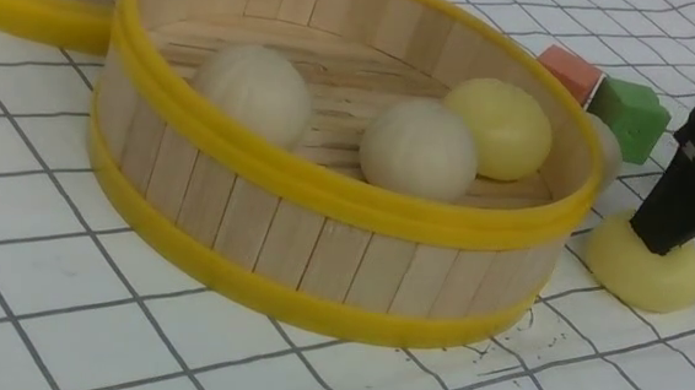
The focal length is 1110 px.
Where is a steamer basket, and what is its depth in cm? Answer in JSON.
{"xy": [345, 205], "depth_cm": 39.3}
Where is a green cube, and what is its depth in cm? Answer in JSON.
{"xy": [629, 115], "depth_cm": 62.0}
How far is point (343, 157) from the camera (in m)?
0.482
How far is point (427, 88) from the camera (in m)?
0.553
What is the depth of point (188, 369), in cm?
38.9
